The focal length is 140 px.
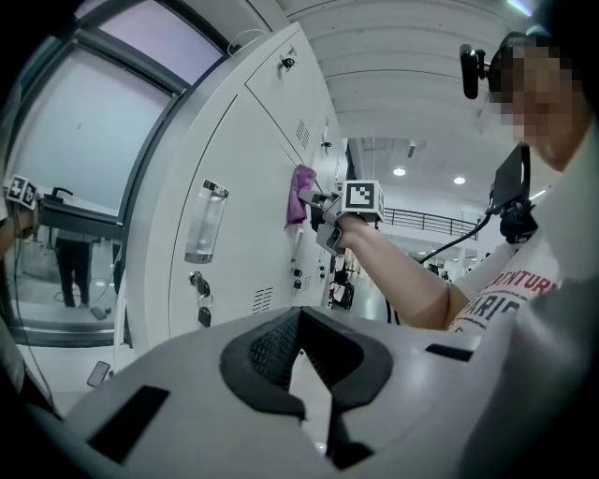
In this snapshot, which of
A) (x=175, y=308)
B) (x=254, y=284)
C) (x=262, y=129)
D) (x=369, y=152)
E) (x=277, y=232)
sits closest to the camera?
(x=175, y=308)

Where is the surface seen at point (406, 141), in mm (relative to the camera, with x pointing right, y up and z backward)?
(3568, 3280, -3524)

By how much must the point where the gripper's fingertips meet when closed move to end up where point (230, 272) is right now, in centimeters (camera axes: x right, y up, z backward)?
(-12.6, -0.4, -11.1)

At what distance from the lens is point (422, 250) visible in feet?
17.675

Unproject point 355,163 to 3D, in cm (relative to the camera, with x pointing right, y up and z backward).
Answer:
(227.6, 316.5, -526.9)

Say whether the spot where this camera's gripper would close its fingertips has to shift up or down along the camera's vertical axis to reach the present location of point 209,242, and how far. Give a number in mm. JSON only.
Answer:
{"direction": "up", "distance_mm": 48}

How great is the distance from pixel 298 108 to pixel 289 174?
0.625 ft

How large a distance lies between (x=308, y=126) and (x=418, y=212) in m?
7.322

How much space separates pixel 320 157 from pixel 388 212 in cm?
689.8

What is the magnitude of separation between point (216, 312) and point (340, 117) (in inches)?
86.68

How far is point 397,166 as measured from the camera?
4.801 m

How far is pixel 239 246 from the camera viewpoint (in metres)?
0.231

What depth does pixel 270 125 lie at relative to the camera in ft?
0.763

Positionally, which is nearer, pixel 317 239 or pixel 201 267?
pixel 201 267

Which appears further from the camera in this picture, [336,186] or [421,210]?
[421,210]

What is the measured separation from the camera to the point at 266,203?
0.275 metres

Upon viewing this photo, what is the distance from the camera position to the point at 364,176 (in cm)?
602.0

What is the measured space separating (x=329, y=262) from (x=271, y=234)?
0.702 metres

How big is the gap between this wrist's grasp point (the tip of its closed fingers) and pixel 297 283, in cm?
32.1

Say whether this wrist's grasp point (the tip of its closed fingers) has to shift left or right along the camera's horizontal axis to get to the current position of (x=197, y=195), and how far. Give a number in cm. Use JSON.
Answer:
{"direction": "left", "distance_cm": 13.7}

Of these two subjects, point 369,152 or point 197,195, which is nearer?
point 197,195

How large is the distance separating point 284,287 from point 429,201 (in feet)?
25.145

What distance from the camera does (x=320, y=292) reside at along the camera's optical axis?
2.808 feet

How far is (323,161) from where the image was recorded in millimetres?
515

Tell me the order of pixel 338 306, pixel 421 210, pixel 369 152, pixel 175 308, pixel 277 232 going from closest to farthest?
1. pixel 175 308
2. pixel 277 232
3. pixel 338 306
4. pixel 369 152
5. pixel 421 210

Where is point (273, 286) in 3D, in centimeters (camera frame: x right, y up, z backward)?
(-7.0, -12.5, -35.3)

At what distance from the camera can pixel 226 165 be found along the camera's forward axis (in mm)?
179
